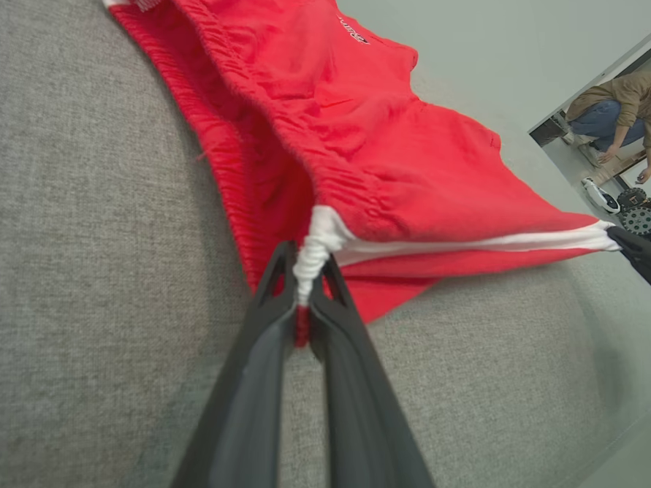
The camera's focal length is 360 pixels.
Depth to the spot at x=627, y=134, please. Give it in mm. 2691 mm
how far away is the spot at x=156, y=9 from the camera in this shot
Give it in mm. 156 mm
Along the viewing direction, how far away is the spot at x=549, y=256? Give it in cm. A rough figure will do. 25 cm
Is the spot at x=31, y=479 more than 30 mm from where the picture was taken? Yes
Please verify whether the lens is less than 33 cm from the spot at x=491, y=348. Yes
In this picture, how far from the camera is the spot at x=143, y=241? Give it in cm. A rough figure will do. 11 cm
